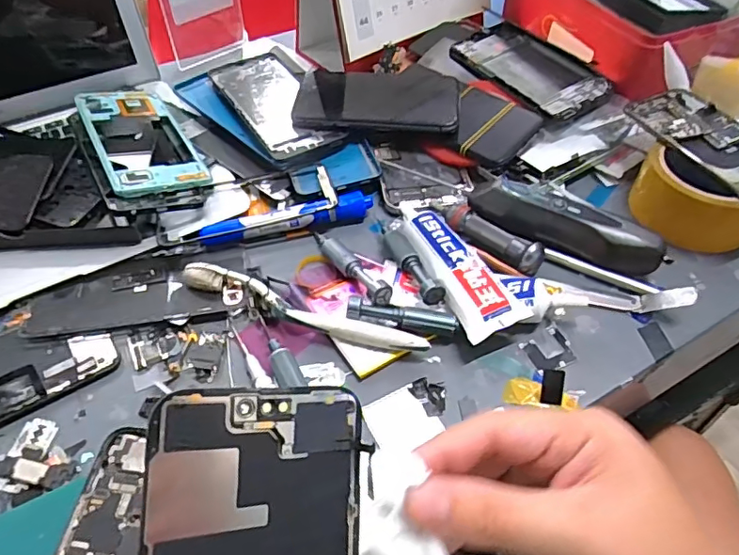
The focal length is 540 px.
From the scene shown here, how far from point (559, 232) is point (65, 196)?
1.250ft

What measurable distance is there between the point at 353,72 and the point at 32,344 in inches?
15.42

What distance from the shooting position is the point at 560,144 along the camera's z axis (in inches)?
19.01

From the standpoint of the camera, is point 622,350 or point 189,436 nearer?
point 189,436

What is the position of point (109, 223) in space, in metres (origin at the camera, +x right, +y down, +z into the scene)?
(-0.197, -0.041, 0.411)

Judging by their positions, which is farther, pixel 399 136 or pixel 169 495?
pixel 399 136

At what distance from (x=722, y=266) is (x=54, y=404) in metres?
0.477

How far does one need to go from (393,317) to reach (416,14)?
0.371m

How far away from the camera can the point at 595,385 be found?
1.130 ft

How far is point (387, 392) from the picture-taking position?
342mm

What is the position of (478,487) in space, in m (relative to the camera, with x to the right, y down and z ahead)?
(0.042, 0.082, 0.212)

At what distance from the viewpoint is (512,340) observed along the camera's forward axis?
0.367 meters

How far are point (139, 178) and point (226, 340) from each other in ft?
0.502

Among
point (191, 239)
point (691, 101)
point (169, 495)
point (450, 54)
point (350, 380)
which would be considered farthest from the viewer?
point (450, 54)

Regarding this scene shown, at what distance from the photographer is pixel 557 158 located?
0.468m

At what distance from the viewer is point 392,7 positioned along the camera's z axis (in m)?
0.550

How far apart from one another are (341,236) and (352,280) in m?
0.052

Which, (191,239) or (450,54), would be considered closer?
(191,239)

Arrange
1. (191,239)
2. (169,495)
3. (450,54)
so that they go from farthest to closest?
(450,54) → (191,239) → (169,495)

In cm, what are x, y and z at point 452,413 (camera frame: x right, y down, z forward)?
(5.1, 8.4, 33.5)

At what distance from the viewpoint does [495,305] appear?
35.3 centimetres

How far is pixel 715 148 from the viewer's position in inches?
16.86

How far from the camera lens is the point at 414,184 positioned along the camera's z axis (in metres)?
0.459
